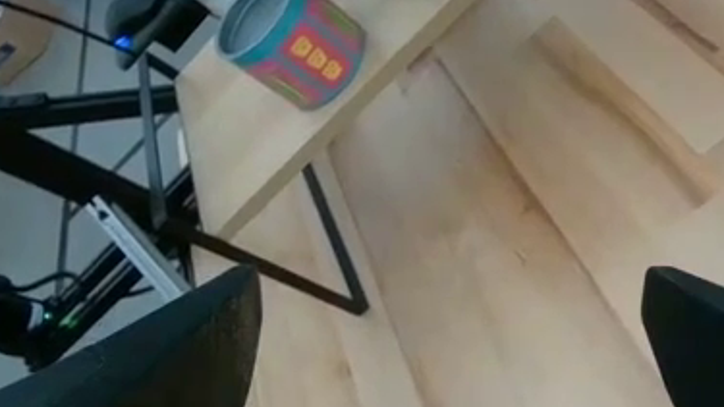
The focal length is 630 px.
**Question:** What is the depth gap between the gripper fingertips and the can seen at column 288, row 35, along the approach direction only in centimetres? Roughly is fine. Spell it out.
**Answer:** twenty-four centimetres

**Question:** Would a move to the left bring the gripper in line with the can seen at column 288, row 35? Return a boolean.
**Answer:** true

